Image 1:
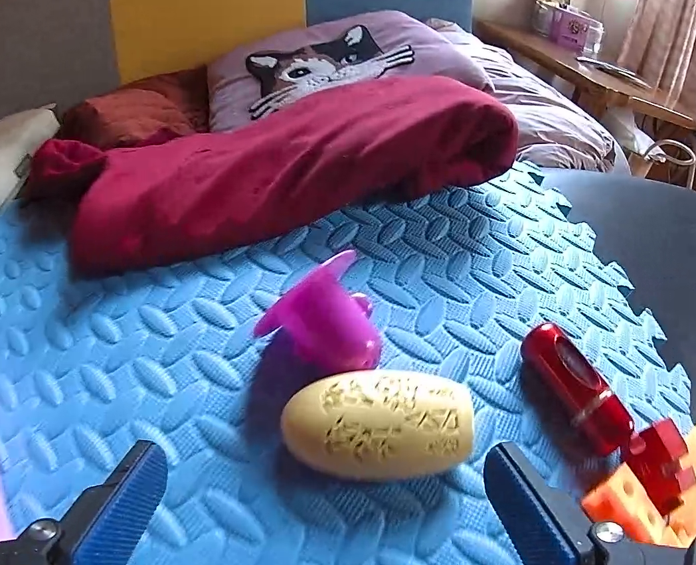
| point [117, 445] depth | 149 millimetres |
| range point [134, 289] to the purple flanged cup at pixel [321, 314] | 121 millimetres |
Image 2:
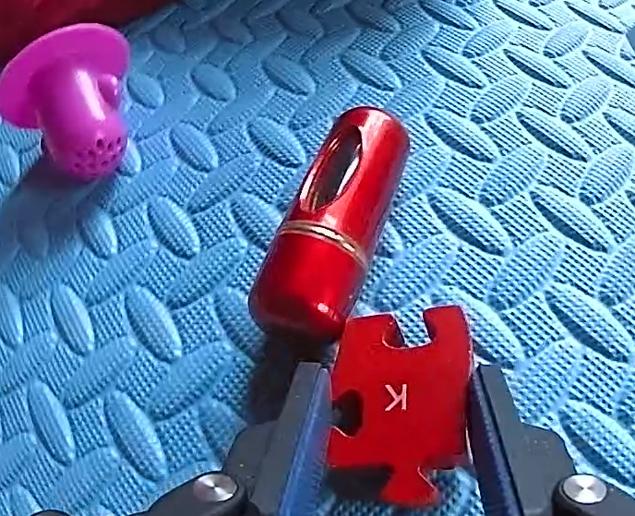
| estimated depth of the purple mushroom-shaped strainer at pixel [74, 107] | 183 millimetres |
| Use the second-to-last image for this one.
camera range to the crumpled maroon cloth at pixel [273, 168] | 245 millimetres |
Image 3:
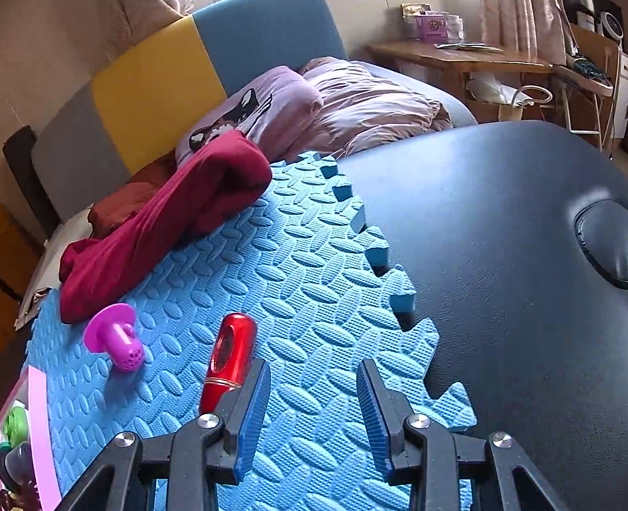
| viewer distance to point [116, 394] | 183 millimetres |
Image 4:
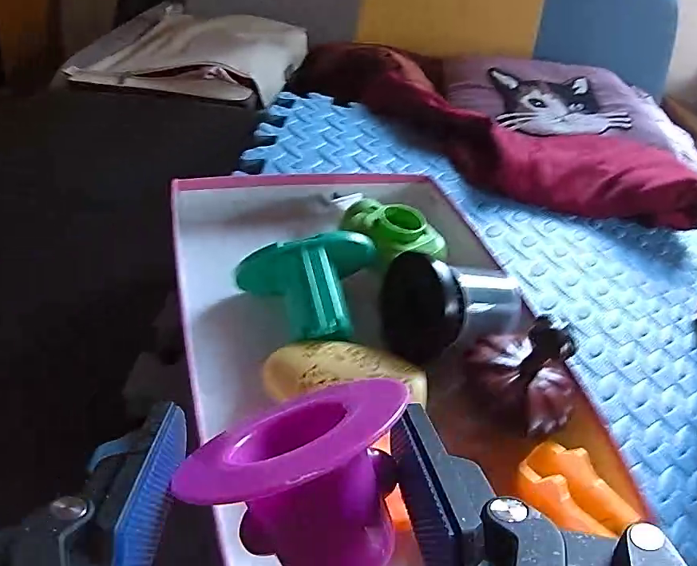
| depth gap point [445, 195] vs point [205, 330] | 92 millimetres |
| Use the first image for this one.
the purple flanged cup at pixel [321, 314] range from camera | 165 millimetres |
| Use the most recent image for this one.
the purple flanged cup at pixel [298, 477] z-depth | 81 millimetres |
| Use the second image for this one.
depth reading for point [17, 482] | 150 millimetres |
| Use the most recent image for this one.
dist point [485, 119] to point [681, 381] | 302 millimetres |
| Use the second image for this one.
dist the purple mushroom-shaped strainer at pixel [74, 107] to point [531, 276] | 161 millimetres |
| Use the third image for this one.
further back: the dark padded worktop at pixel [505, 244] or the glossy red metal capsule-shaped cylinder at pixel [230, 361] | the dark padded worktop |
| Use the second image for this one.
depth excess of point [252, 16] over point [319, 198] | 89 millimetres |
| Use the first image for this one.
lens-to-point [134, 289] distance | 212 millimetres |
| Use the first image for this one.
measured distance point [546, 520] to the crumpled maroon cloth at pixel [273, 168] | 231 millimetres |
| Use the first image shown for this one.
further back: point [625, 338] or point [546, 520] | point [625, 338] |
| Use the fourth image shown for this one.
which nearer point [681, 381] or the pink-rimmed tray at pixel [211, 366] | the pink-rimmed tray at pixel [211, 366] |
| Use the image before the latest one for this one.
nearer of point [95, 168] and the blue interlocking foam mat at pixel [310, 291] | the blue interlocking foam mat at pixel [310, 291] |
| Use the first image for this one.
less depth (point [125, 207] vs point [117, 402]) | point [117, 402] |
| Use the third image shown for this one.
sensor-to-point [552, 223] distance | 201 millimetres |
